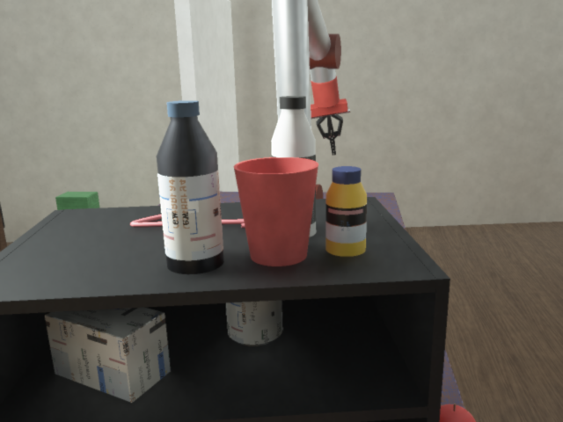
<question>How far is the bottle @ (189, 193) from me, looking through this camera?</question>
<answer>Roughly 477mm</answer>
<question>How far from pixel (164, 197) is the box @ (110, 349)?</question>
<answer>Roughly 175mm</answer>
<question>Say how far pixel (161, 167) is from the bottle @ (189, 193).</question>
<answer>Roughly 37mm</answer>
